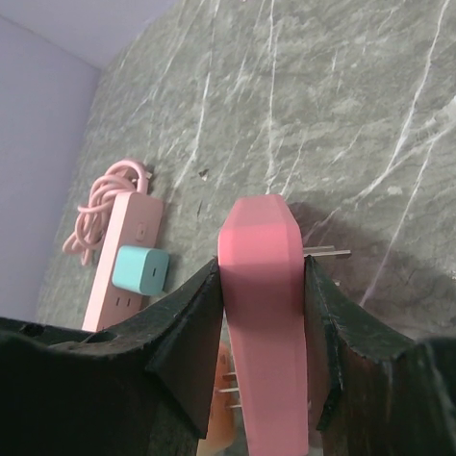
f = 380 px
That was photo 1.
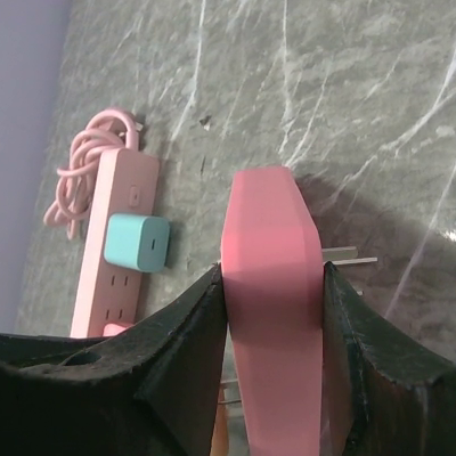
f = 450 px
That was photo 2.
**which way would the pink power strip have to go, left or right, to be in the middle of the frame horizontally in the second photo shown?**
Right.

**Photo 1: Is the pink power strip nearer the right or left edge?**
Left.

